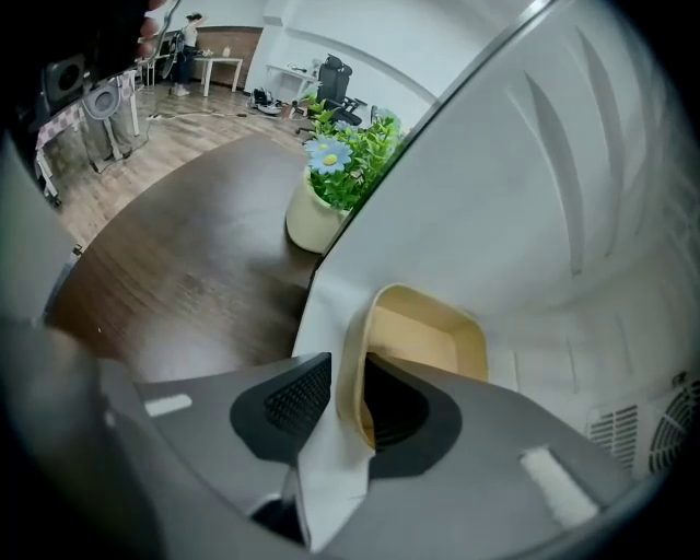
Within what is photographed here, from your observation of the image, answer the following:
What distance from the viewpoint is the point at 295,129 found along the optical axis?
74.07 inches
